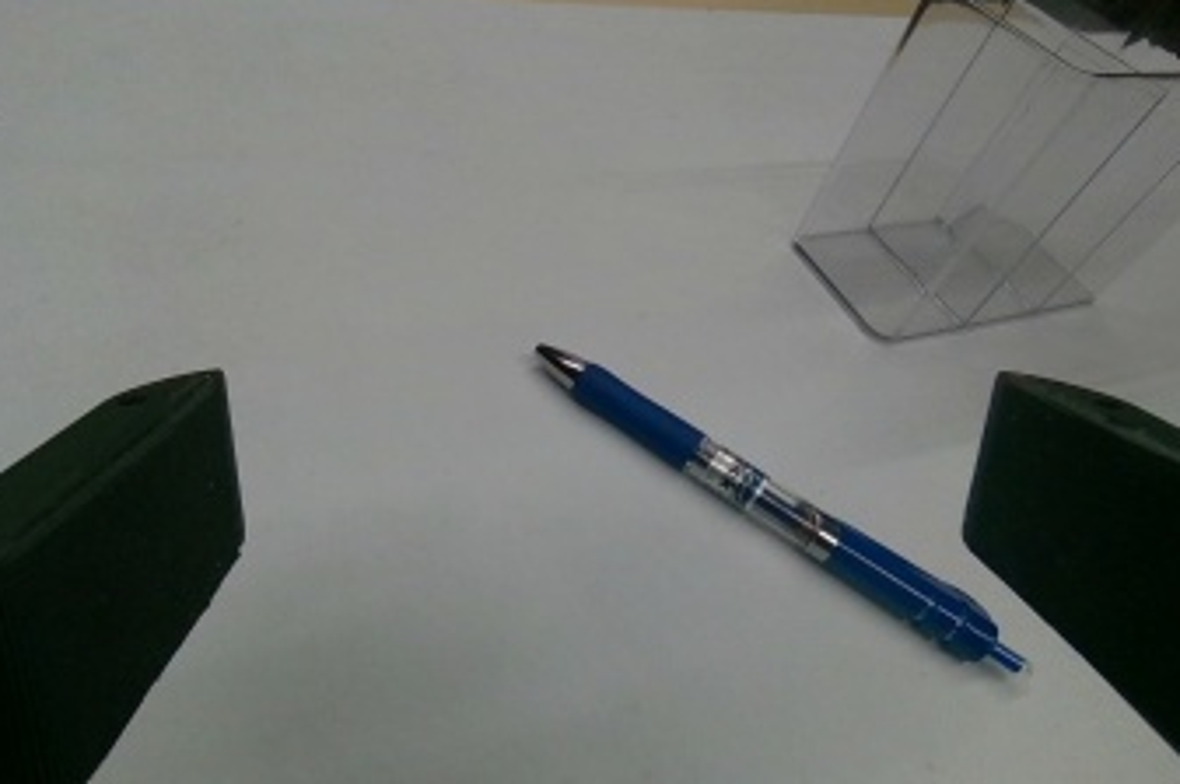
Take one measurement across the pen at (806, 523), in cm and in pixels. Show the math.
Physical span ≈ 15.1 cm
Endpoints: (540, 343), (1022, 668)
Span in pixels = √((1022 − 540)² + (668 − 343)²) = 581 px
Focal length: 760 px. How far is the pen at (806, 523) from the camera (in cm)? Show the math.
Distance = focal length × physical span ÷ span in pixels = 760 × 15.1 ÷ 581 = 19.8 cm
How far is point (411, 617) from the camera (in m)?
0.171
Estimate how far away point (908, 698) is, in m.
0.183
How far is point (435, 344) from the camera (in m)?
0.225
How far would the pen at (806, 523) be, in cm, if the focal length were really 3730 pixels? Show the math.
Distance = focal length × physical span ÷ span in pixels = 3730 × 15.1 ÷ 581 = 96.9 cm
